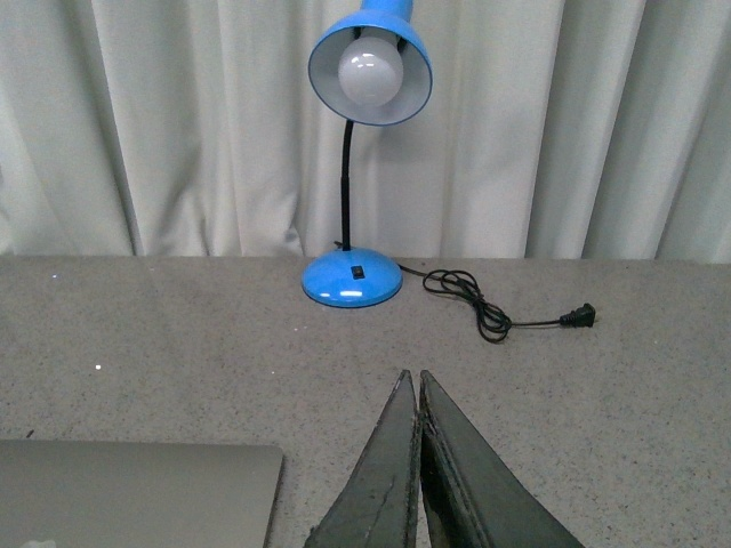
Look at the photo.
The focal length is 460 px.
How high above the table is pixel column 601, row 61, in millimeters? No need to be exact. 273
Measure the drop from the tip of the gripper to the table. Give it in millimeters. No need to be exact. 256
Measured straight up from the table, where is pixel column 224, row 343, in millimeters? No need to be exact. 0
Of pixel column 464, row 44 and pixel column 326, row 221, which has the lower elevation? pixel column 326, row 221
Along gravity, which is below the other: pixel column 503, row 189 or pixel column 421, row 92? pixel column 503, row 189
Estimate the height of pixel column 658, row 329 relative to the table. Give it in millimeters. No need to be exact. 0
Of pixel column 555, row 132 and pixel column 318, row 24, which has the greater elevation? pixel column 318, row 24
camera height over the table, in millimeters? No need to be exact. 327
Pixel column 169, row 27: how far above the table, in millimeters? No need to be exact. 315
